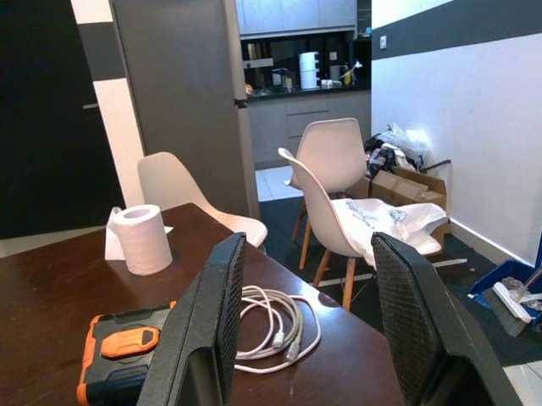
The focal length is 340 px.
The point at [123, 225] is it farther from camera than the point at [297, 325]? Return a boolean.
True

The point at [109, 233] is it farther from camera than the point at [391, 243]? Return a boolean.
True

The point at [439, 326] is it farther from camera than the point at [280, 298]? Return a boolean.
False

How far off is the point at [123, 225] from the point at [408, 271] in centimeters? Roughly is fine. Use a full sentence.
The vector from the point at [408, 271] to the point at [123, 225] has a length of 54 centimetres.

